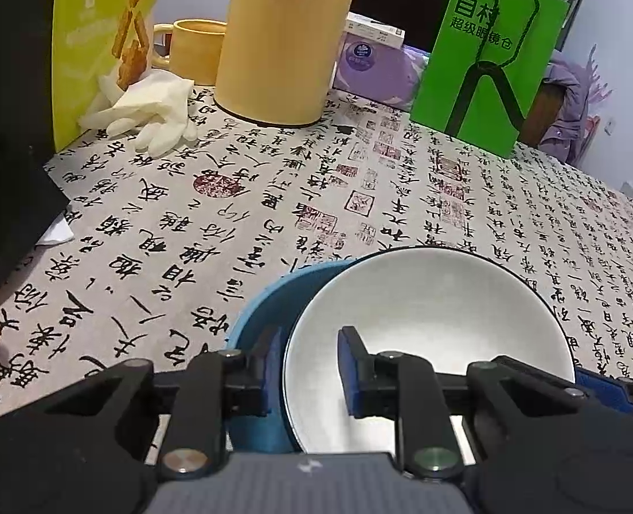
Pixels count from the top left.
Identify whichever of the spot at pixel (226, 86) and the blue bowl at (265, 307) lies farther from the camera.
the spot at pixel (226, 86)
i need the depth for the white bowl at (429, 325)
17.6 cm
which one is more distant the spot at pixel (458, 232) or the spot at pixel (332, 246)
the spot at pixel (458, 232)
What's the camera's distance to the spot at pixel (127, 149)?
37.5 cm
